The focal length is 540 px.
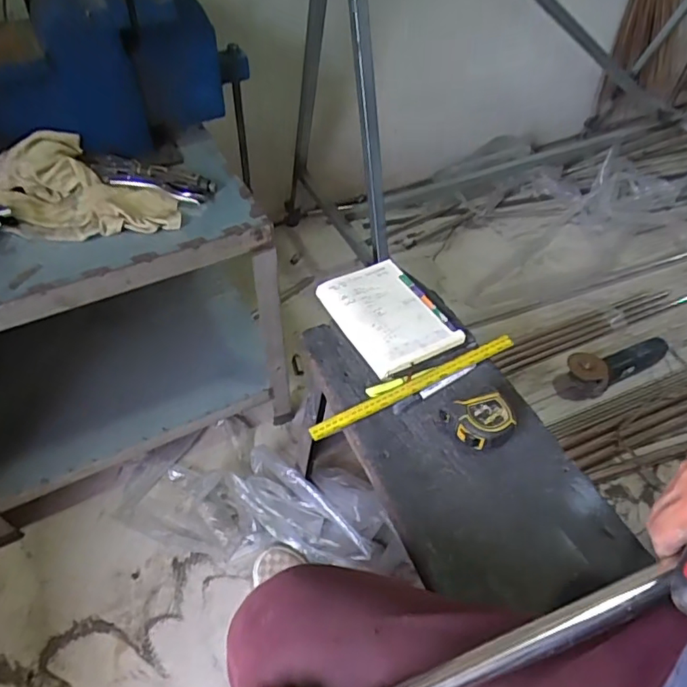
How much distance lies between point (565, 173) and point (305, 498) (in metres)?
1.226

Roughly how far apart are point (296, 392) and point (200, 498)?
1.059ft

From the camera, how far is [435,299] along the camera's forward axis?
0.880 metres

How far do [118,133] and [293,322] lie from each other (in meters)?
0.693

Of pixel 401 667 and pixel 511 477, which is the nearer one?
pixel 401 667

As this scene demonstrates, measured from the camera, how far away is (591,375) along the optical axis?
3.784ft

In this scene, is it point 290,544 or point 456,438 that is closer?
point 456,438

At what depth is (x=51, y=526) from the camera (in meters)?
1.039

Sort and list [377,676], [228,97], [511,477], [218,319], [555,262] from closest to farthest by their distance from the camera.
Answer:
[377,676], [511,477], [228,97], [218,319], [555,262]

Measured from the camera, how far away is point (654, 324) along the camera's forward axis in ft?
4.329

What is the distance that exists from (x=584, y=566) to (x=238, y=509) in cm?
66.3

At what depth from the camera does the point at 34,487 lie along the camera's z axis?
3.245 feet

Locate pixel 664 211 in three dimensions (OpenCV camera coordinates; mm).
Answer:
(894, -369, 1504)

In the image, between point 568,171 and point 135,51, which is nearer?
point 135,51

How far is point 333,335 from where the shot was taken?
0.847 m

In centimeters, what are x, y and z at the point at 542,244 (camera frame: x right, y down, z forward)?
(56.1, -28.0, 152.4)

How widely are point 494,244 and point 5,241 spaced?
1.217 metres

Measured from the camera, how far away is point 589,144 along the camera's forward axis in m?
1.453

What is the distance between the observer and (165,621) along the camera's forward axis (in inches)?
37.20

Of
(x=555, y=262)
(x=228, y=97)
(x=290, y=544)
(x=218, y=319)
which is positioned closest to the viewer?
(x=228, y=97)

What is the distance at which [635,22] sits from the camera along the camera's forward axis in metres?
1.304

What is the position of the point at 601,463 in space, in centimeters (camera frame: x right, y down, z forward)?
(53.4, 24.8, 111.6)

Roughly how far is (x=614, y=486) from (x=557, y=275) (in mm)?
588
